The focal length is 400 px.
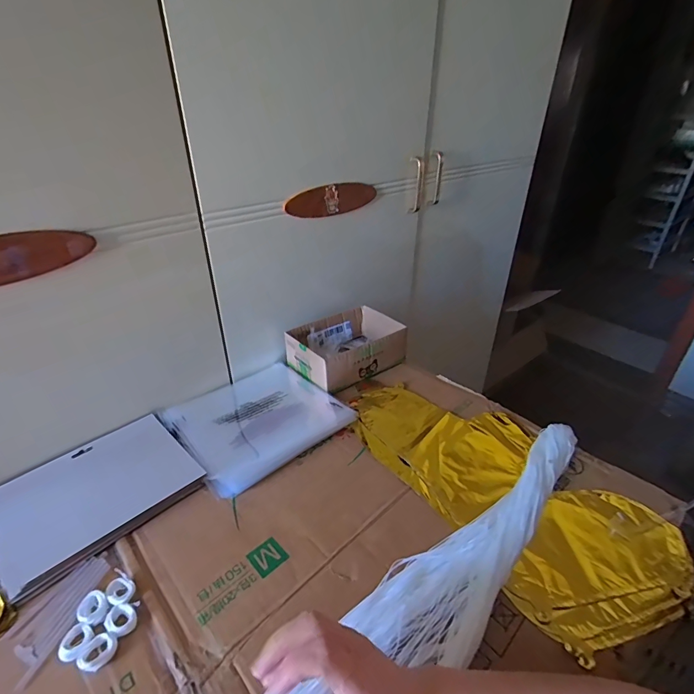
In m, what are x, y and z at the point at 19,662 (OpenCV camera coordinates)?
(-0.281, 0.270, 0.343)

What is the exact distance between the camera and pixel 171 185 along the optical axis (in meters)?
0.663

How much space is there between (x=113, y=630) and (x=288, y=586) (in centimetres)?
15.7

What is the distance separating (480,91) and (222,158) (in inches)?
28.01

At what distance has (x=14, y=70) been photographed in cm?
55.0

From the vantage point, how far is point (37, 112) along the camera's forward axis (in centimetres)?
58.1

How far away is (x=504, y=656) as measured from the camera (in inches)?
14.15

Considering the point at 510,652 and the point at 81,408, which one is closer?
the point at 510,652

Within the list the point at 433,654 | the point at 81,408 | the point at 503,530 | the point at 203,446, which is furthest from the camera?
the point at 81,408

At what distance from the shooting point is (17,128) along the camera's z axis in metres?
0.577

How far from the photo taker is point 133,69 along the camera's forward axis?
587 mm

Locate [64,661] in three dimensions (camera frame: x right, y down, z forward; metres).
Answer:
(-0.239, 0.266, 0.338)

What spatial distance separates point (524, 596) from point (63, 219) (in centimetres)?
80.9

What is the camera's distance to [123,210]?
26.01 inches

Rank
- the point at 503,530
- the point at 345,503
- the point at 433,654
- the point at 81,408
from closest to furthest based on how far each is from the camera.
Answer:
the point at 433,654 < the point at 503,530 < the point at 345,503 < the point at 81,408

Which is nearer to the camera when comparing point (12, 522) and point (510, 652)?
point (510, 652)

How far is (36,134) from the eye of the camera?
589 mm

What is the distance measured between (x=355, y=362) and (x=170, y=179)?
16.88 inches

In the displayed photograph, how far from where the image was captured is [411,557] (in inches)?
16.26

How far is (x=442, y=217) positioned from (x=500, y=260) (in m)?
0.232

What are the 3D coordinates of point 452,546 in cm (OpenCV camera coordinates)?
(11.2, 21.3, 42.6)

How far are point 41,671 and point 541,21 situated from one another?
4.978 feet

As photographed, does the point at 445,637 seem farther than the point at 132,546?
No
